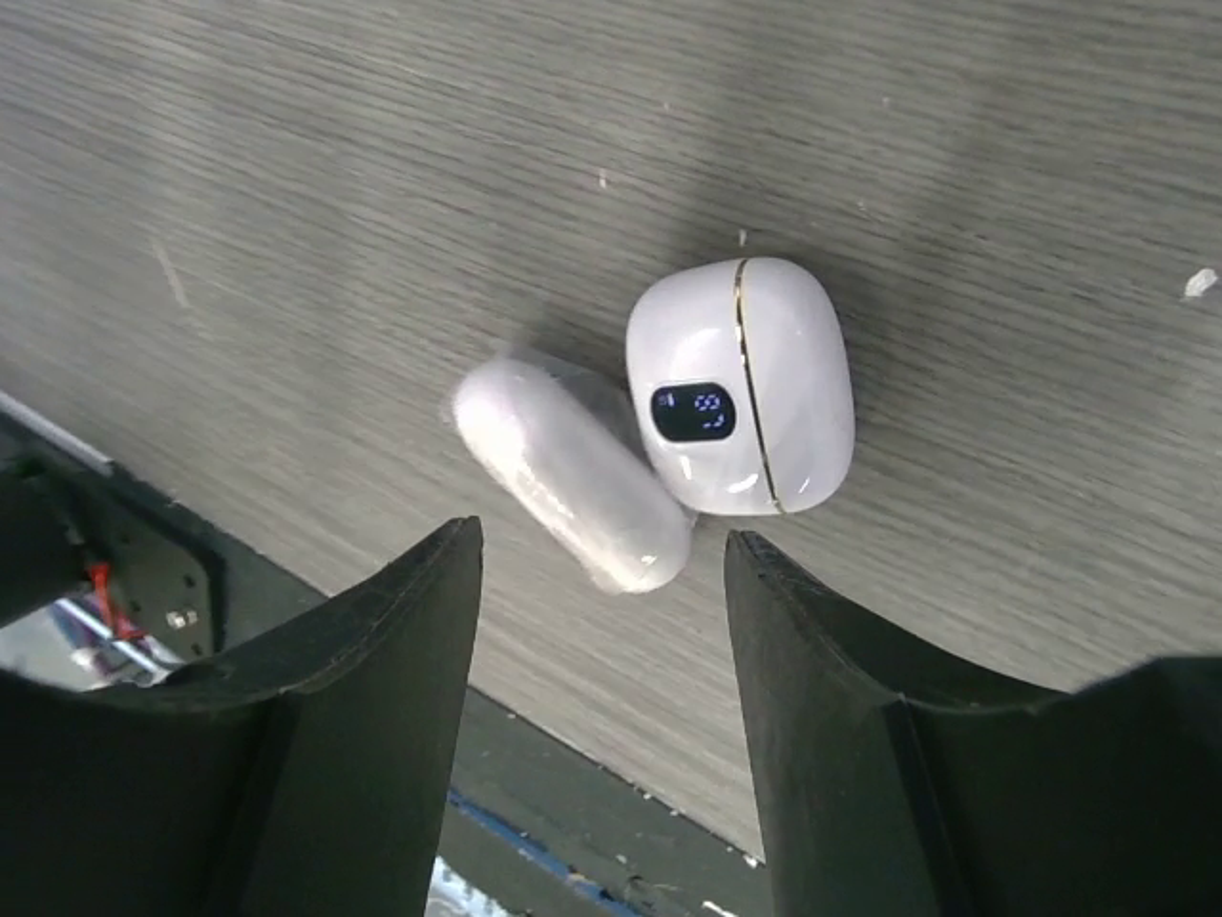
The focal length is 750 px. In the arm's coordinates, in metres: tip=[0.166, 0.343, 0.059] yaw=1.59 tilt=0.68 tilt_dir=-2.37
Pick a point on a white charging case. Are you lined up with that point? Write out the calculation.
White charging case: at (736, 342)
Going straight down, the gripper lands at: (641, 511)
Offset right in the picture ~ 0.019 m
Offset up in the picture ~ 0.040 m
Picture right, in the arm's axes = (cos(yaw), sin(yaw)) = (cos(1.59), sin(1.59)) = (-0.019, 1.000)
Picture up, in the arm's axes = (-sin(yaw), cos(yaw)) = (-1.000, -0.019)
Move = offset right * picture right + offset up * picture up = 0.019 * (-0.019, 1.000) + 0.040 * (-1.000, -0.019) = (-0.040, 0.018) m
Target = tip + move = (0.166, 0.343) + (-0.040, 0.018) = (0.126, 0.361) m
Distance to move = sqrt((-0.040)**2 + 0.018**2) = 0.044 m
Lined up (within 0.02 m)? 0.044 >= 0.02, so no
